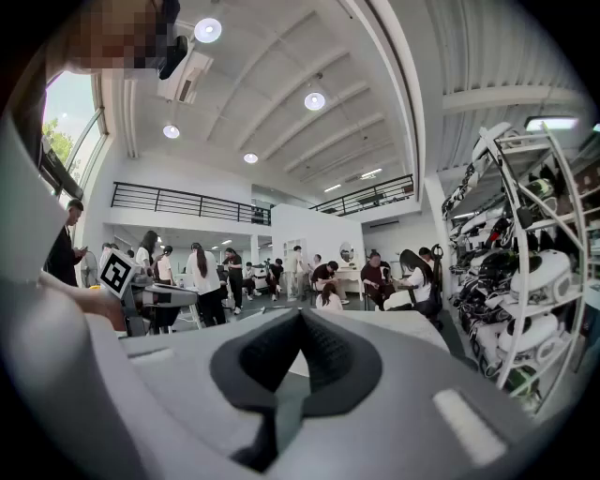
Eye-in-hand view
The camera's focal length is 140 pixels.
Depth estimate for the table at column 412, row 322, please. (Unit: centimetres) roughly 60.3 centimetres
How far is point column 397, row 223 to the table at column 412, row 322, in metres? roughly 5.596 metres
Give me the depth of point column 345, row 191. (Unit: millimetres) roughly 8751 millimetres
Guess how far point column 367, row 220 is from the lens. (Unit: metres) roughly 5.045 metres
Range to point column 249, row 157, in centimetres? roughly 505.0 centimetres
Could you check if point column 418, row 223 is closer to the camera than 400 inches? yes
